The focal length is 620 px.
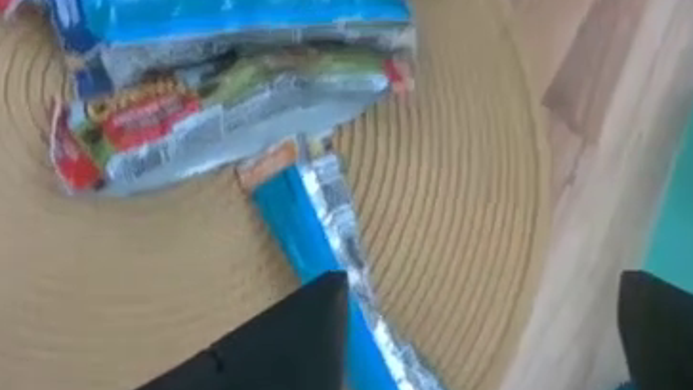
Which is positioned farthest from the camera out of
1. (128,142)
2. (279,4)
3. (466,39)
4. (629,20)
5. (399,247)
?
(629,20)

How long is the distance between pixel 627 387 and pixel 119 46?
25.6 centimetres

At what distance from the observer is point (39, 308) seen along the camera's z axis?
21.1 cm

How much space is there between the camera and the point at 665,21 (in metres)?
0.350

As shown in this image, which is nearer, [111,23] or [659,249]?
[111,23]

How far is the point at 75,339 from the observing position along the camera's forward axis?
0.213 meters

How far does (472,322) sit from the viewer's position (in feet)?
0.862

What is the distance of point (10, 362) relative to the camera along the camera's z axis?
20.6cm

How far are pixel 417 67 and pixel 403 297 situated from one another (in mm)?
104

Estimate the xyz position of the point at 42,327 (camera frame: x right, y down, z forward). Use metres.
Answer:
(-0.095, 0.042, 0.210)

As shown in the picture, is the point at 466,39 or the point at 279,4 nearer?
the point at 279,4

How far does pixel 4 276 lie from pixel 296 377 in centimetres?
16.5

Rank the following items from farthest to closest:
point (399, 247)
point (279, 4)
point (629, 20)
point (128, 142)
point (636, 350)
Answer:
point (629, 20) > point (399, 247) > point (279, 4) > point (128, 142) > point (636, 350)

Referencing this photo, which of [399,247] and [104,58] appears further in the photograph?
[399,247]

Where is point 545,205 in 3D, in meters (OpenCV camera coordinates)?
(0.096, 0.005, 0.289)

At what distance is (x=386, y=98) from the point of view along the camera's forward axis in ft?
0.890

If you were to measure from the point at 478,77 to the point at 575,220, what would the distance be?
0.281 ft

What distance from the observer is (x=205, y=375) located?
0.230ft

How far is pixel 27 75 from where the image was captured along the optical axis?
0.225 metres

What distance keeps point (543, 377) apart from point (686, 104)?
191 mm

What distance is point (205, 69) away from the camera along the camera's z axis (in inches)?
9.17

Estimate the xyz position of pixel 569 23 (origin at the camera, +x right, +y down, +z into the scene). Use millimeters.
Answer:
(121, -93, 322)

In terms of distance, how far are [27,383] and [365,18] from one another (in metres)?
0.168
